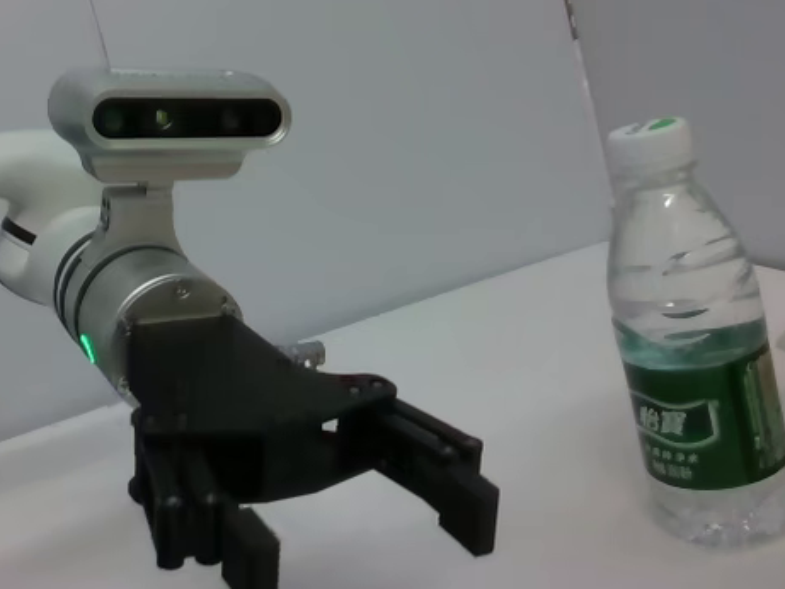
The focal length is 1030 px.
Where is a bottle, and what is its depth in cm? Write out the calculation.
Position in the image: (688, 324)
Endpoints: (651, 120), (731, 547)
Span in pixels = √((731 - 651)² + (547 - 120)²) = 434 px
True span ≈ 17.9 cm
Distance = focal length · true span / span in pixels = 1030 · 17.9 / 434 = 42.5 cm
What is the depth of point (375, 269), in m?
0.89
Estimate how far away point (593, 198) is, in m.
0.93
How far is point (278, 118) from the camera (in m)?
0.41
